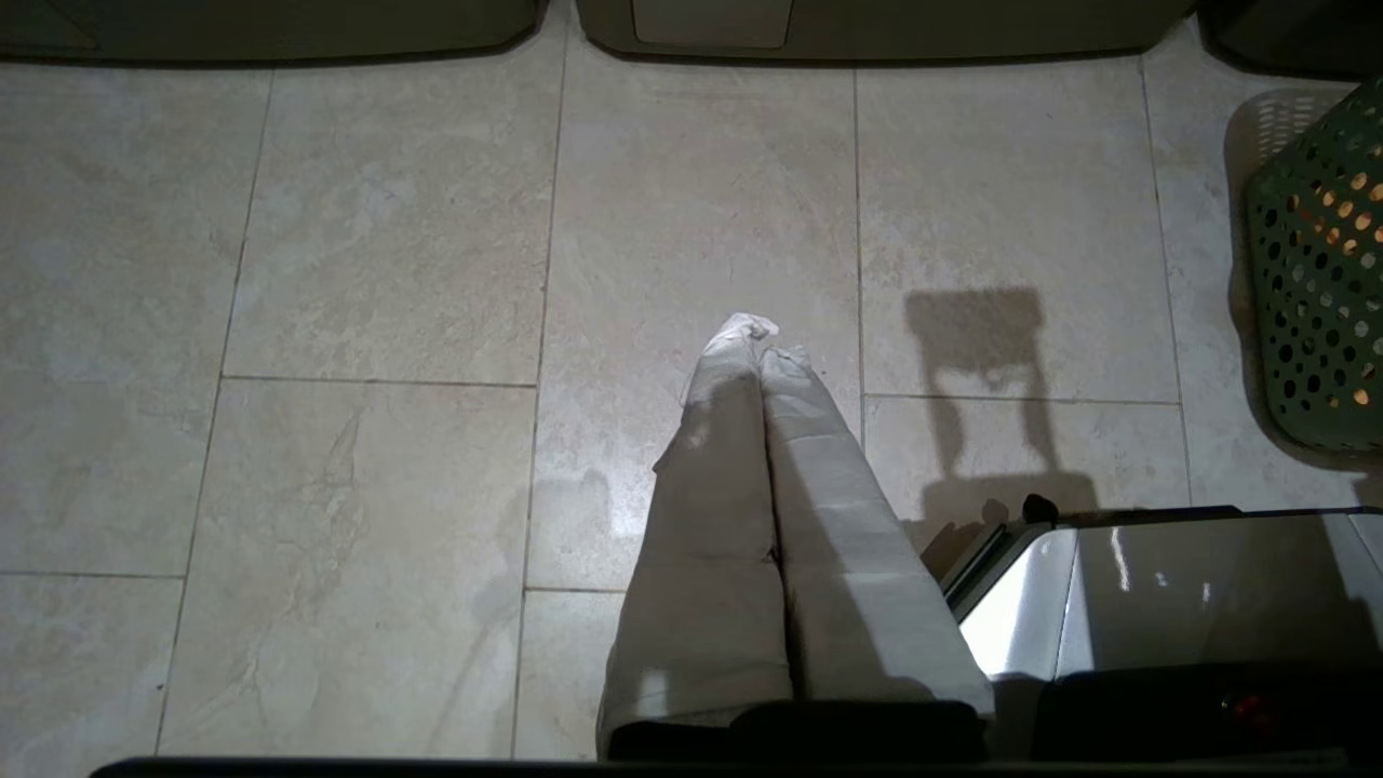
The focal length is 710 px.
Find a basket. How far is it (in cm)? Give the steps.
Location: (1319, 270)
Endpoints: (1313, 122), (1313, 446)
Size in pixels = 446 − 122 = 324 px
True size ≈ 33.1 cm
Distance from the camera = focal length × true size / size in pixels = 710 × 33.1 / 324 = 72.5 cm
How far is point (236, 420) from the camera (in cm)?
78.6
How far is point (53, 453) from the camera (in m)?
0.783
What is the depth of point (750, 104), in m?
0.853
